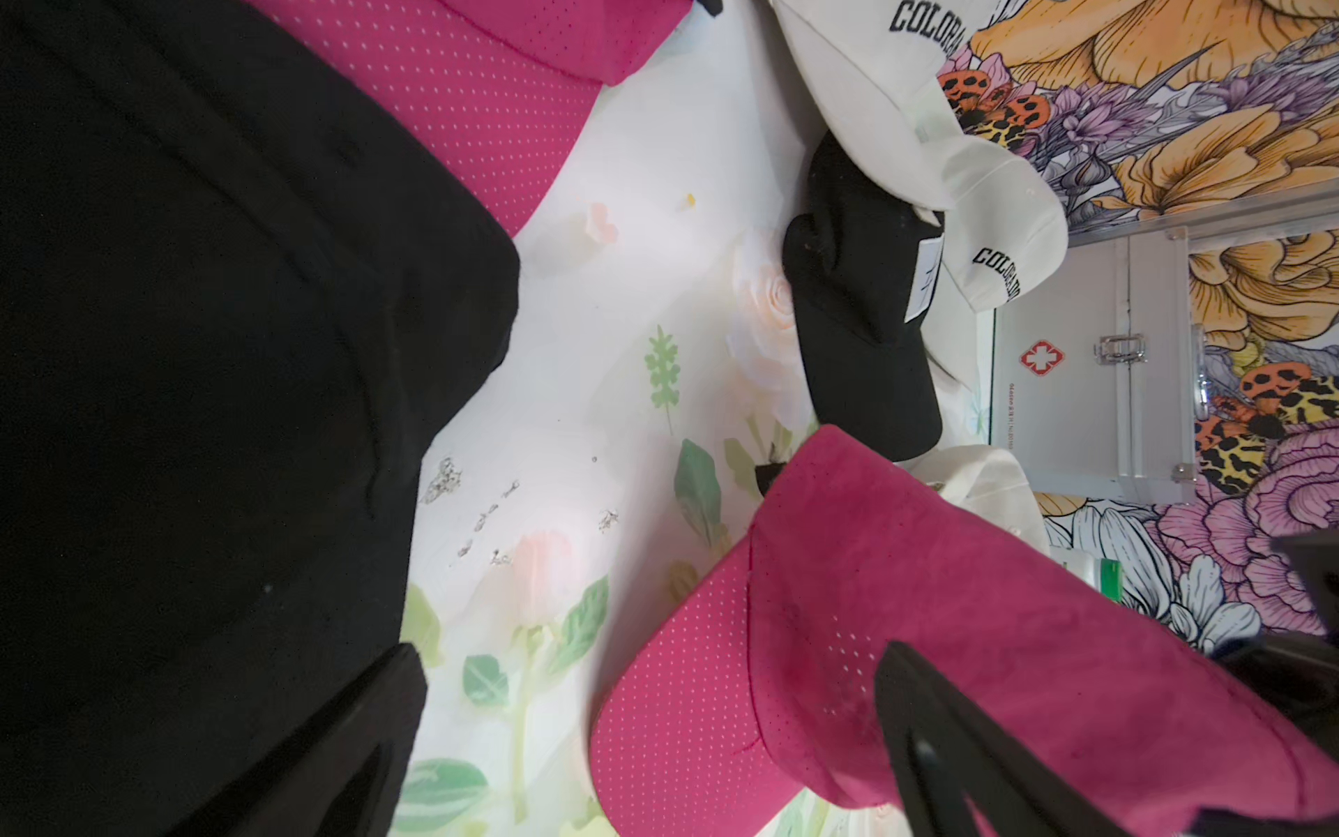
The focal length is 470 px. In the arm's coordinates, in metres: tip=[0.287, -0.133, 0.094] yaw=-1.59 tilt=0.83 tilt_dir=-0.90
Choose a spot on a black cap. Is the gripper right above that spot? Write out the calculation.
Black cap: at (182, 363)
Going straight down, the gripper lands at: (490, 563)
Gap right in the image ≈ -0.076 m
Gap up in the image ≈ 0.061 m
Image right, in the arm's axes = (cos(yaw), sin(yaw)) = (cos(-1.59), sin(-1.59)) = (-0.019, -1.000)
Image up, in the arm's axes = (-sin(yaw), cos(yaw)) = (1.000, -0.019)
Move = gap right × image right + gap up × image up = -0.076 × (-0.019, -1.000) + 0.061 × (1.000, -0.019) = (0.062, 0.075) m
Target = tip + move = (0.287, -0.133) + (0.062, 0.075) = (0.349, -0.058) m
Length of the move = √(0.062² + 0.075²) = 0.097 m
Lined up (within 0.02 m)? 0.097 ≥ 0.02, so no
